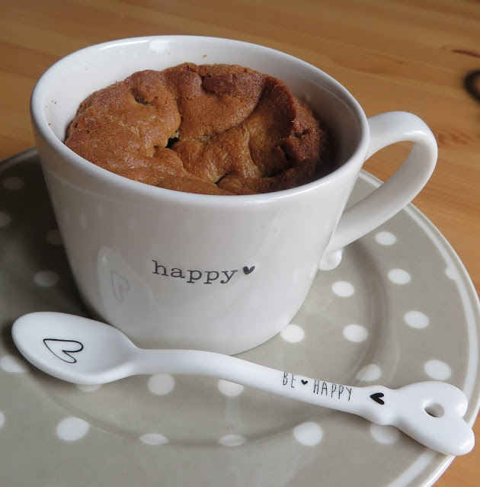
- How far is the mug handle near <395, 183> from me, looking through this camera? Say it as you would aloud.
- twenty-eight centimetres
- How far is the mug rim from me, looking through this camera? Say it as you would aloud.
- twenty-two centimetres
- How far is the golden brown cookie top from me, looking through this camera? Say it as you would aloud.
- twenty-eight centimetres
- How far is the ceramic spoon near <123, 357> from me, looking through this camera? Say it as you would aloud.
- twenty-six centimetres
- How far is the spoon bowl from me, looking through this camera? Say it as you would aloud.
- twenty-six centimetres
